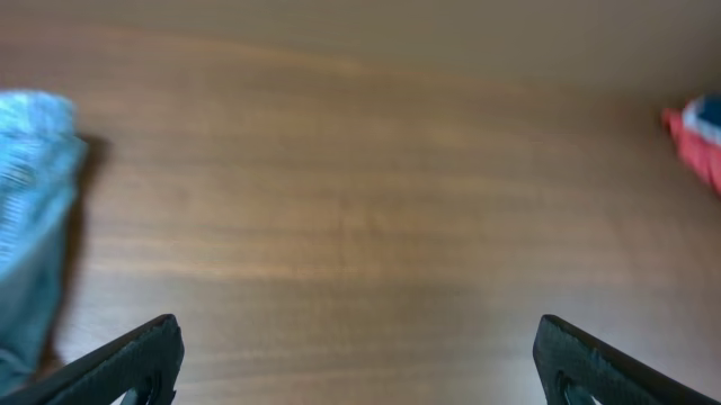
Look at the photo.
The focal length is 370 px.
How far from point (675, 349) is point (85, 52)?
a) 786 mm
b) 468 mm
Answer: a
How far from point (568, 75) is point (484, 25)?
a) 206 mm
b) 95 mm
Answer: a
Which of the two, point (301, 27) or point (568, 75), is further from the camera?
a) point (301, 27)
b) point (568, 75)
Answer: b
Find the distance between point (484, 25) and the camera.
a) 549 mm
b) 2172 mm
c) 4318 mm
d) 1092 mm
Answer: a
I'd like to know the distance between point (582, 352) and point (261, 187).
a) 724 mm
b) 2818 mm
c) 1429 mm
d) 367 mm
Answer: d
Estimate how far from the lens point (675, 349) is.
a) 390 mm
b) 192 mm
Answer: a
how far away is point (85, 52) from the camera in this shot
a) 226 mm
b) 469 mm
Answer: b
